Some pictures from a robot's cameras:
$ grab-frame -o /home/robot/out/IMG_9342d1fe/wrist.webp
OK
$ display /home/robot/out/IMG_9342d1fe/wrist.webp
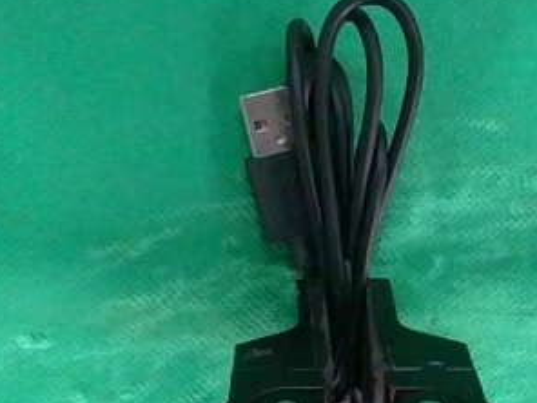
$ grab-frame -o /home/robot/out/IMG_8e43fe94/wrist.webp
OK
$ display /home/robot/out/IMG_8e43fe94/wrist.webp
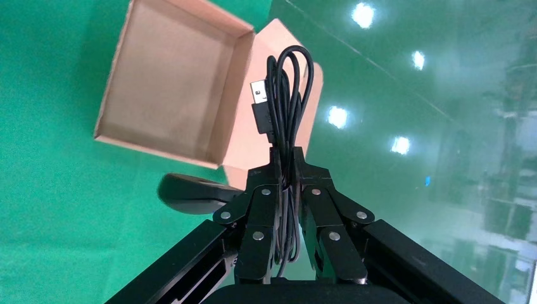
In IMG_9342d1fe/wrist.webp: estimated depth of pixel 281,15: 169 millimeters
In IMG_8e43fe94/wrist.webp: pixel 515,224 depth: 1499 millimeters
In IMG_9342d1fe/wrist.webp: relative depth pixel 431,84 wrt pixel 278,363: 40 millimeters
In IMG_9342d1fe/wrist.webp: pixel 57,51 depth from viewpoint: 166 millimeters
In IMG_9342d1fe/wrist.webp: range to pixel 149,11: 167 millimeters
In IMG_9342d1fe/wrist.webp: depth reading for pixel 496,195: 177 millimeters
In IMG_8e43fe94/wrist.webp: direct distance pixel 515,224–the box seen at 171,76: 1909 millimeters
